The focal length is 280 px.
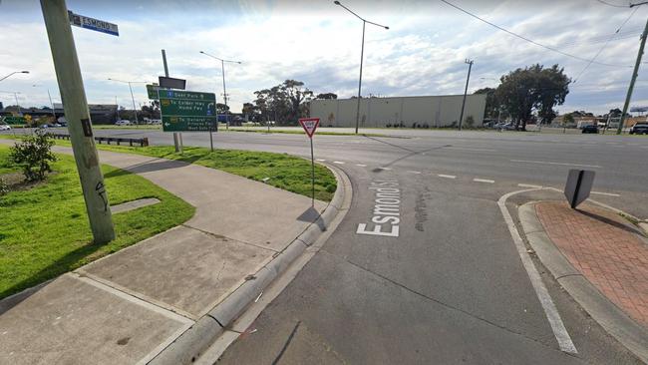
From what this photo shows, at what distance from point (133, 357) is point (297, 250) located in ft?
7.34

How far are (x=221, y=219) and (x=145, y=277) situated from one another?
6.16 feet

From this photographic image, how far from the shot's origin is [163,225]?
467 cm

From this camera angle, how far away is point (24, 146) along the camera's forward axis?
7.73m

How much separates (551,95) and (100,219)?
232 ft

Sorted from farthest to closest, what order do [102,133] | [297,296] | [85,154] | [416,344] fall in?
1. [102,133]
2. [85,154]
3. [297,296]
4. [416,344]

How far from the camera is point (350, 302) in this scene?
9.85 feet

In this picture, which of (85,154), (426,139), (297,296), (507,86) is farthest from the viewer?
(507,86)

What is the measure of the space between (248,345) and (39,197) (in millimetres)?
6771

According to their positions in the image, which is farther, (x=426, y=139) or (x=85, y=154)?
(x=426, y=139)

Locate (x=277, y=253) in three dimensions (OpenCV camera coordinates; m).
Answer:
(-0.65, 0.99, 3.89)

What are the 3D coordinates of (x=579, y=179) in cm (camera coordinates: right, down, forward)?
(487, -7, 531)

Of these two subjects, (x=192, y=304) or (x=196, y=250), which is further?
(x=196, y=250)

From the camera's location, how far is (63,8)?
3.37m

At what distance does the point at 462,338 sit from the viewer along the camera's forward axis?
8.19ft

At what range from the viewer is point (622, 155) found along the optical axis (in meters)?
12.9

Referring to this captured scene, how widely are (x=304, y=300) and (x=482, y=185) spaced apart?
21.5 ft

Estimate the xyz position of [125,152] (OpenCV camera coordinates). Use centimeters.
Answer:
(-1062, -162, 1489)

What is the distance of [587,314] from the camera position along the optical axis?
2.77 metres

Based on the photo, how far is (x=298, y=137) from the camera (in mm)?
28047

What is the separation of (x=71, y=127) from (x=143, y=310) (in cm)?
263

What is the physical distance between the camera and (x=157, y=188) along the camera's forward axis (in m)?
7.00

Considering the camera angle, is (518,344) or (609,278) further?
(609,278)
